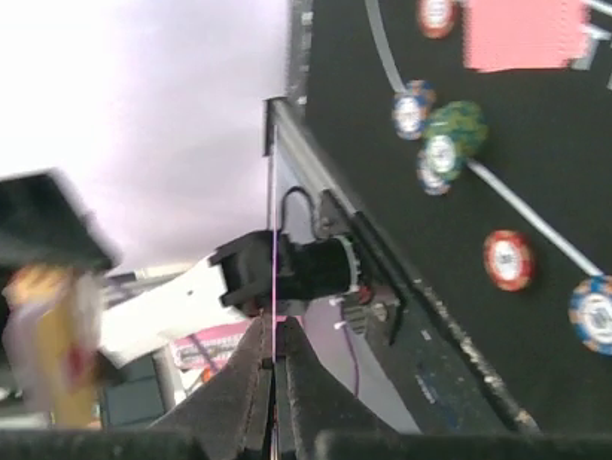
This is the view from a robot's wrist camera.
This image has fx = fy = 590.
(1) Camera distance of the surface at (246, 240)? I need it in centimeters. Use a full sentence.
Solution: Seen from the camera, the surface at (246, 240) lies at a depth of 59 cm.
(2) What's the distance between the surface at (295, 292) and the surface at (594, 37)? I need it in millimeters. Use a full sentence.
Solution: The distance of the surface at (295, 292) from the surface at (594, 37) is about 358 mm.
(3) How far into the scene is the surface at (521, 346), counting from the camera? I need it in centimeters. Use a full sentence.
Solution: The depth of the surface at (521, 346) is 40 cm.
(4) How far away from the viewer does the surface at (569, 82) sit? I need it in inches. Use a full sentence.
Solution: Along the camera's viewing axis, the surface at (569, 82) is 13 in out.
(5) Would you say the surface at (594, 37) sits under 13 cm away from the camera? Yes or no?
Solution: No
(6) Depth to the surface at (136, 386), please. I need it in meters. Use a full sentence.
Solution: The depth of the surface at (136, 386) is 2.69 m.
